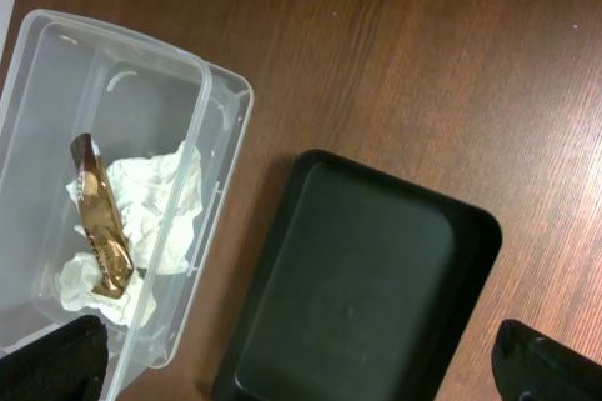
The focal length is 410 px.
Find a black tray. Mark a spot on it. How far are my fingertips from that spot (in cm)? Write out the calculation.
Where the fingertips would meet: at (296, 338), depth ≈ 9.5 cm
Black tray: at (380, 251), depth ≈ 38.4 cm
Forward = object depth − fingertip depth = 38.4 − 9.5 = 28.9 cm
Right of the fingertips ≈ 7.9 cm
Down from the fingertips ≈ 2.4 cm
Straight-line distance = √(forward² + right² + down²) = √(28.9² + 7.9² + 2.4²) = 30.1 cm
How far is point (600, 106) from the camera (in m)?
0.343
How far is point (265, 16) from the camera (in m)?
0.408
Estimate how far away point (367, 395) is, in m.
0.390
